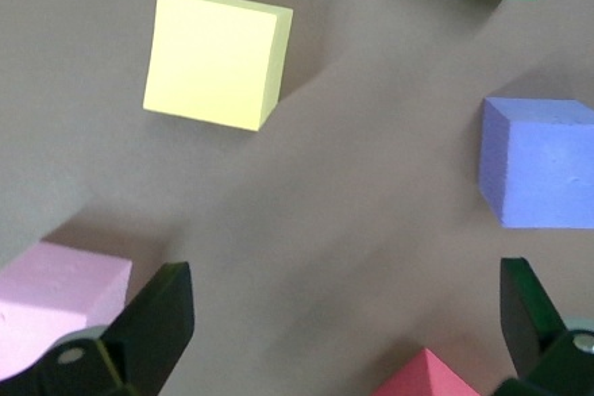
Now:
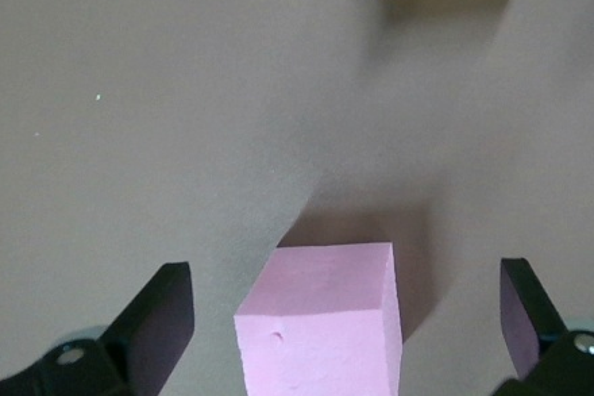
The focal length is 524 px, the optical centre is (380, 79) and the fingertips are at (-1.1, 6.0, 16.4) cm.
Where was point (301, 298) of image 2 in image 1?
[35, 291]
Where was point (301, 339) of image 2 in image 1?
[19, 324]
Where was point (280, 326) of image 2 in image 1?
[6, 310]
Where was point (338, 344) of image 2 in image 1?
[47, 334]
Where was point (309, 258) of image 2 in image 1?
[59, 258]
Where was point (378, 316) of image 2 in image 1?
[84, 321]
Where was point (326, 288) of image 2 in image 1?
[57, 288]
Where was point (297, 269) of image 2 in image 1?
[45, 265]
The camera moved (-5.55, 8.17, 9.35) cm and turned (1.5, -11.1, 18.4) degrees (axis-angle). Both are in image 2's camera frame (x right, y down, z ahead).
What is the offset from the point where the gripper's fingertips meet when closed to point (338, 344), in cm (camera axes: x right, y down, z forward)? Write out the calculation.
In image 1: (47, 334)
Lens distortion: small
With the camera's turn undone = (47, 334) rotated by (-1.5, 11.1, -18.4) degrees = (259, 401)
Disparity in x = 259 - 338 = -79 px
Pixels from centre = 259 - 380 = -121 px
Depth = (focal length * move right - pixels from centre * move ahead) / disparity = (524 * (-5.55) - (-121) * 9.35) / (-79) = (-2908.2 - (-1131.35)) / (-79) = -1776.85 / (-79) = 22.5 cm
Right of the camera = (x - centre x) * depth / focal length = (338 - 380) * 22.5 / 524 = -1.8 cm
Down from the camera = (y - centre y) * depth / focal length = (344 - 79) * 22.5 / 524 = 11.4 cm
Offset = (right, down, depth) - fingertips = (-1.8, 11.4, 22.5) - (-1.1, 6.0, 16.4) = (-0.7, 5.4, 6.1) cm
Between the fingers? no
